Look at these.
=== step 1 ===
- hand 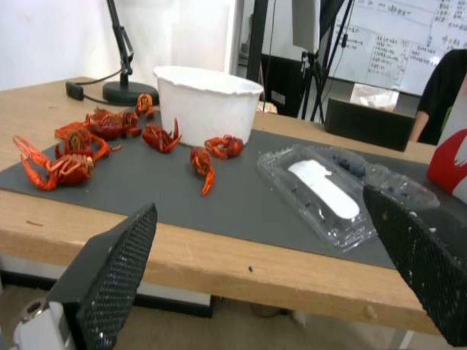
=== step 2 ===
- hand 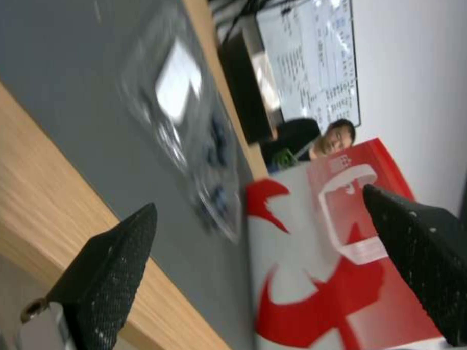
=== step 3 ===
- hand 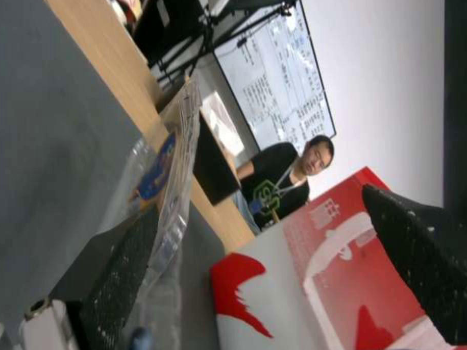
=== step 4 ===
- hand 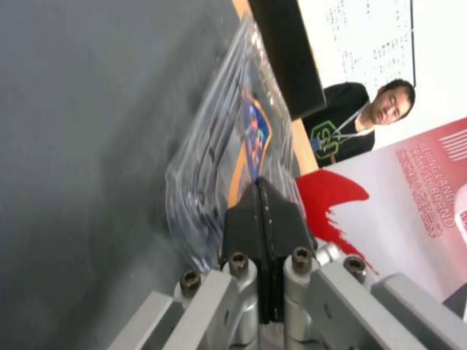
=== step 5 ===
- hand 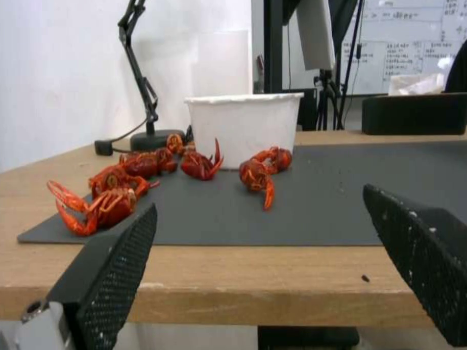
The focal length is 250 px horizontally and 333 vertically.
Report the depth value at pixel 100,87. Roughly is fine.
~81 centimetres
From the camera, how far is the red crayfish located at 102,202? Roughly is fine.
~25 centimetres
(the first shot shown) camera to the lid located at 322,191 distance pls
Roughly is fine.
~34 centimetres
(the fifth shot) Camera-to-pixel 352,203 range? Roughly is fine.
~28 centimetres
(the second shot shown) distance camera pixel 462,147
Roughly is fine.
~309 centimetres
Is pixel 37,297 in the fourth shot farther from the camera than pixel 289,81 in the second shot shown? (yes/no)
no
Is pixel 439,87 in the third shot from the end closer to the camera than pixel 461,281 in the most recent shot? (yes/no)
no
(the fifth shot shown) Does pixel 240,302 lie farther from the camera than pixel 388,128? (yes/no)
no
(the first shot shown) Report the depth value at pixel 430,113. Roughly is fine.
~166 centimetres
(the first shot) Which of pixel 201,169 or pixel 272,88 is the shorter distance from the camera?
pixel 201,169
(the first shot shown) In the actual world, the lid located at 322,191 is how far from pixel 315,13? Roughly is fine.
~107 centimetres
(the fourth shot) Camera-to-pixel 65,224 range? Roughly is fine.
~8 centimetres
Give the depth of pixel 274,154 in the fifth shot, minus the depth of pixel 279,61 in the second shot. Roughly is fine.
-215 centimetres
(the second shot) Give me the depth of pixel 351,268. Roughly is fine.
~38 centimetres
